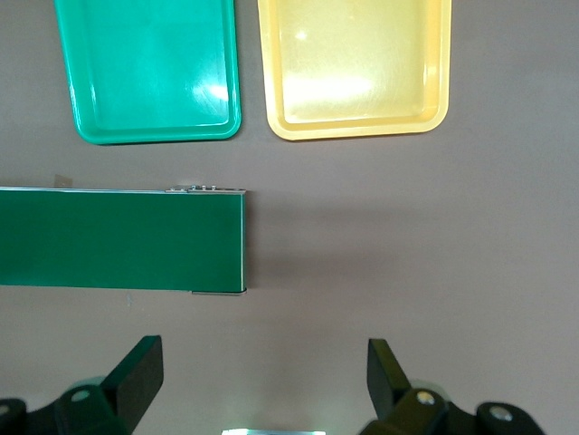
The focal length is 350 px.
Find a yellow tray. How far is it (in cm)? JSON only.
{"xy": [355, 67], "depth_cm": 52.1}
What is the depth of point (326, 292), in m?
0.600
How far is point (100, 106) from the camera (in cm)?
54.3
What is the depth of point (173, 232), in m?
0.512
